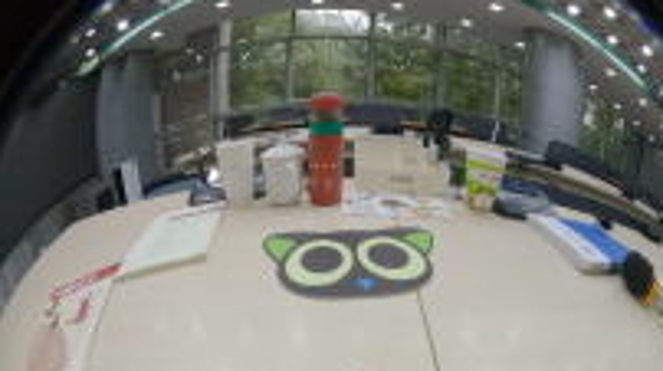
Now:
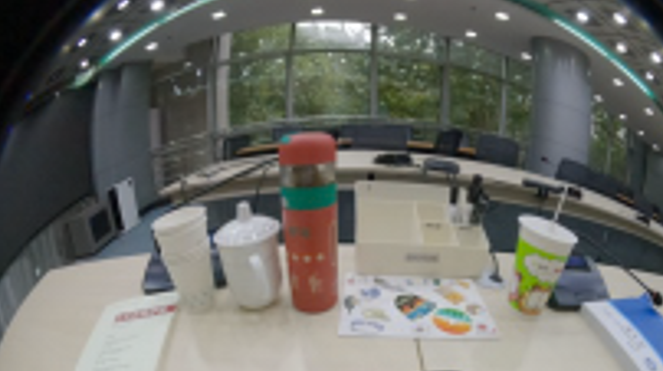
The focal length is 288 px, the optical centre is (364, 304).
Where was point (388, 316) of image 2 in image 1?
[376, 207]
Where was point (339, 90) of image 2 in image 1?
[336, 73]
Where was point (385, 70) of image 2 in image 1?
[383, 55]
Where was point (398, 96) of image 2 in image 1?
[396, 80]
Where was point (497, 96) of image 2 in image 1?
[493, 82]
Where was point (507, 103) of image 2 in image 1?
[502, 89]
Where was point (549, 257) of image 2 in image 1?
[487, 168]
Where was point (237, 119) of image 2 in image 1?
[236, 102]
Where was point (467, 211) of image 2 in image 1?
[435, 151]
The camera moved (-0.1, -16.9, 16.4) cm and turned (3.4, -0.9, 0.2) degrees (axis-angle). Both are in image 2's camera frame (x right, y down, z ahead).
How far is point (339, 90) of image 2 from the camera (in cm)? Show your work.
Same point in image 1: (336, 73)
Lens distortion: too large to triangulate
Depth ≈ 371.1 cm
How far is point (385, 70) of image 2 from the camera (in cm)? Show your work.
Same point in image 1: (383, 55)
Lens distortion: too large to triangulate
Depth ≈ 354.2 cm
